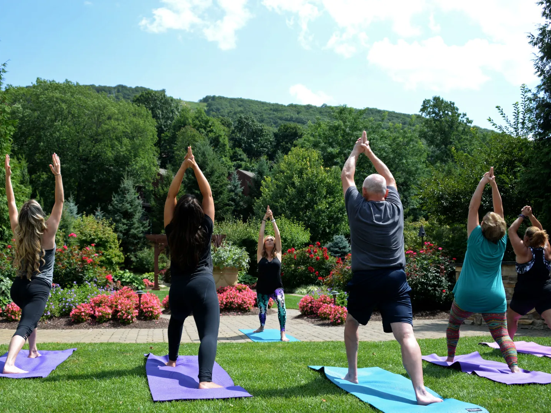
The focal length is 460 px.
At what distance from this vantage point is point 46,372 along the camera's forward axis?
4669 mm

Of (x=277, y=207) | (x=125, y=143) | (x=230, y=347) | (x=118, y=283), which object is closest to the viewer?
(x=230, y=347)

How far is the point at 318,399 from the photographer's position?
387 centimetres

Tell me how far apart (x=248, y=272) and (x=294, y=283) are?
4037 millimetres

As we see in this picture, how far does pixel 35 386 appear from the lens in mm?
4136

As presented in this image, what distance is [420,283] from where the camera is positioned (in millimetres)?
11935

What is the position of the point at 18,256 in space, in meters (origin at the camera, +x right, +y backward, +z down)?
(-2.73, -4.90, 0.53)

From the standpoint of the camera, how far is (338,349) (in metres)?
6.58

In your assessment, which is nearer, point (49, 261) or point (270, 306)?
point (49, 261)

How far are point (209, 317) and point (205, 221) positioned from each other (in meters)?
0.89

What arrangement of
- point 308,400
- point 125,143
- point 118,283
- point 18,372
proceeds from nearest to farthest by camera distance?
point 308,400, point 18,372, point 118,283, point 125,143

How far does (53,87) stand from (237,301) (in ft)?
117

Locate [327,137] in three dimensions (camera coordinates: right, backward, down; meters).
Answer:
(4.58, -40.81, -6.02)

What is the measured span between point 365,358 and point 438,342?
6.82ft

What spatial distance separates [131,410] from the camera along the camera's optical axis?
11.4ft

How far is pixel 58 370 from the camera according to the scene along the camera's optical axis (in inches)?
192

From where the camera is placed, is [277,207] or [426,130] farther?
[426,130]

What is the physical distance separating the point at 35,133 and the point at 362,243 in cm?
4053

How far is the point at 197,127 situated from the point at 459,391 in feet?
176

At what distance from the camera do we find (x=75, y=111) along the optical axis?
38994 millimetres

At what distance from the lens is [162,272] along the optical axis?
80.9 feet

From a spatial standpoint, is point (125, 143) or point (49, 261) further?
point (125, 143)

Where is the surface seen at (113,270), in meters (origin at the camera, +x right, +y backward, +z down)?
(-5.29, -15.11, 2.09)
